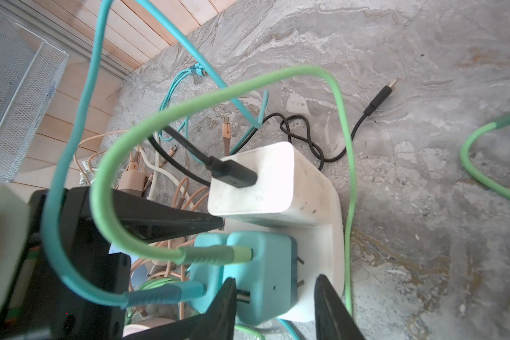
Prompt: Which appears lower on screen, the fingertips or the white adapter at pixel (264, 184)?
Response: In the photo, the fingertips appear lower than the white adapter at pixel (264, 184).

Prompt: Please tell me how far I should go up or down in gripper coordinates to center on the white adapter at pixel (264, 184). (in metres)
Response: Move the gripper 0.040 m up.

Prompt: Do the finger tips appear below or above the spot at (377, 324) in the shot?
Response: In the shot, the finger tips are above the spot at (377, 324).

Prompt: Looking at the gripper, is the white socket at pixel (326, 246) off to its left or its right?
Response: For the white socket at pixel (326, 246), it's right.

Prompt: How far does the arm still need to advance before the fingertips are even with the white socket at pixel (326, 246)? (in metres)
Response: About 0.027 m.

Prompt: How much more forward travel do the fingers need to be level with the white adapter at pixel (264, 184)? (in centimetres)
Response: Roughly 2.2 cm ahead of the tips.

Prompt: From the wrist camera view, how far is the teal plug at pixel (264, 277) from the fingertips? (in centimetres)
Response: Estimated at 0.4 cm.

